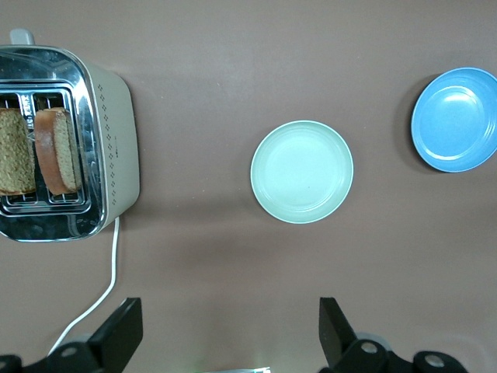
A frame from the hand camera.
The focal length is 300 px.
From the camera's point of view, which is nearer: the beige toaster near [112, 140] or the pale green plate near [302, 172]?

the beige toaster

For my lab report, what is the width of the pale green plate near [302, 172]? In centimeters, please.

about 20.1 cm

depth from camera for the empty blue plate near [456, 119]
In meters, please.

about 0.591 m

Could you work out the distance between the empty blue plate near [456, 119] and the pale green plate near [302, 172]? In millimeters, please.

about 324 mm

